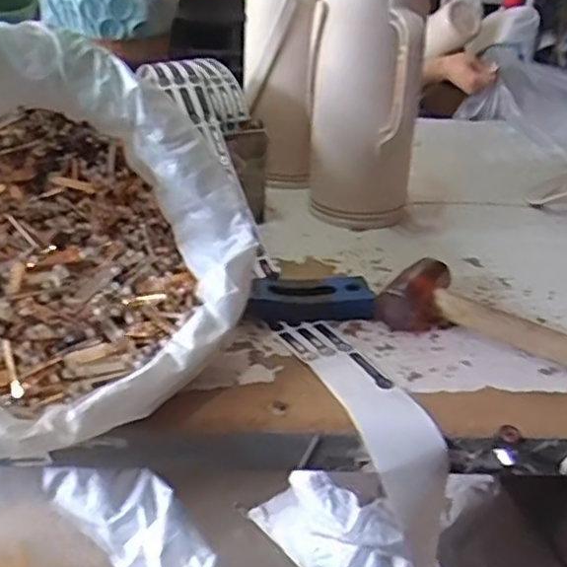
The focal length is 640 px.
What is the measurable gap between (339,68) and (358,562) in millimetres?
793

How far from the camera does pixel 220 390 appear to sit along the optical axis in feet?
1.71

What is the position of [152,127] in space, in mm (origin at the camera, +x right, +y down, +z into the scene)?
(-113, -134, 543)

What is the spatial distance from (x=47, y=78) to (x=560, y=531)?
114.9 cm

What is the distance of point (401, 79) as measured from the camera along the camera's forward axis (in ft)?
2.39

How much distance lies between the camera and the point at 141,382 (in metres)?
0.45

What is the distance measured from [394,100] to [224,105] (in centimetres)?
21.8

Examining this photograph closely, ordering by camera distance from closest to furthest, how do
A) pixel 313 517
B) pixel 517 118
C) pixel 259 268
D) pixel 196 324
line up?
pixel 196 324 < pixel 259 268 < pixel 313 517 < pixel 517 118

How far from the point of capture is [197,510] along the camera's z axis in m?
1.29

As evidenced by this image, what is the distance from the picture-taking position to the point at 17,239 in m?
0.56

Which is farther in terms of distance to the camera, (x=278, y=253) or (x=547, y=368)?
(x=278, y=253)

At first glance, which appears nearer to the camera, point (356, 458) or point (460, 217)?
point (356, 458)

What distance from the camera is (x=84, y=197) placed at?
636 mm

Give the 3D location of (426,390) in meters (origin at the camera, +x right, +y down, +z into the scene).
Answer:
(0.120, 0.090, 0.539)

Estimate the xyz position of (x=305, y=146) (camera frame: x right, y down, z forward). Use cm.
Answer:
(3.1, -19.6, 90.8)

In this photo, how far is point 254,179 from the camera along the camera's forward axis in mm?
809

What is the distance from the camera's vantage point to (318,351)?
0.58 m

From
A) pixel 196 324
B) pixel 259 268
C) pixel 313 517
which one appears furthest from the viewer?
pixel 313 517

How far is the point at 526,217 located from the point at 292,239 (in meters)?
0.34

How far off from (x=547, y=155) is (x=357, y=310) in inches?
29.42

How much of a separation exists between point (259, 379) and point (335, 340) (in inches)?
3.74

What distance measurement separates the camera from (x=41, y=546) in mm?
640

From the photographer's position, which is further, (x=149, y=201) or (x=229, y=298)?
(x=149, y=201)
